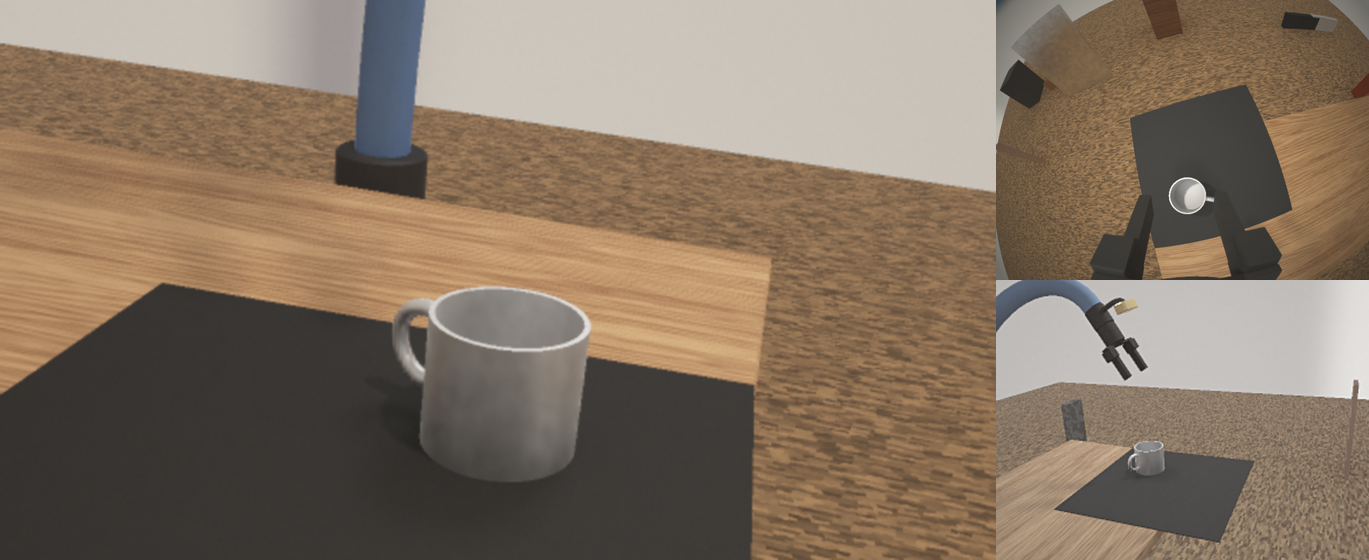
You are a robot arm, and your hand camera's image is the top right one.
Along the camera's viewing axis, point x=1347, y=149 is 378 mm out.
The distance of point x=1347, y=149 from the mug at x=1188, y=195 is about 592 mm.
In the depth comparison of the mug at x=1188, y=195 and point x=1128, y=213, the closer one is the mug at x=1188, y=195.
